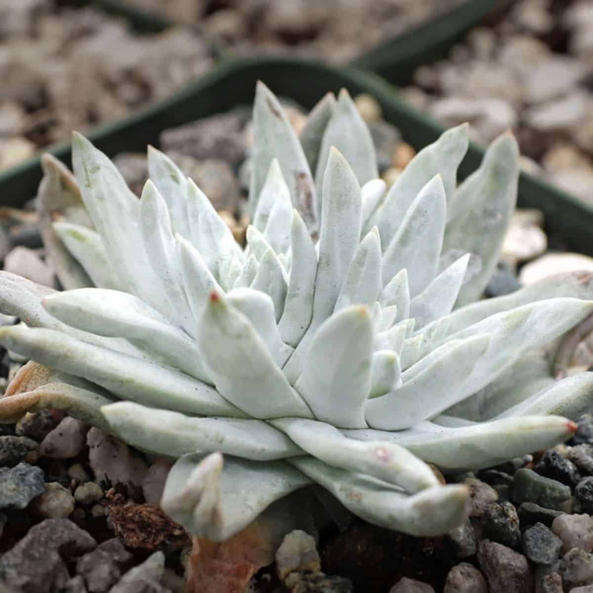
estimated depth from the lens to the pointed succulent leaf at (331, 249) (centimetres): 14.9
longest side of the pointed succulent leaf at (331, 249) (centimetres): 2.8
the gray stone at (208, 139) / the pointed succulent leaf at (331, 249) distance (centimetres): 8.0
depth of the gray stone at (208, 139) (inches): 8.8
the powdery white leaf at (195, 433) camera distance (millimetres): 135
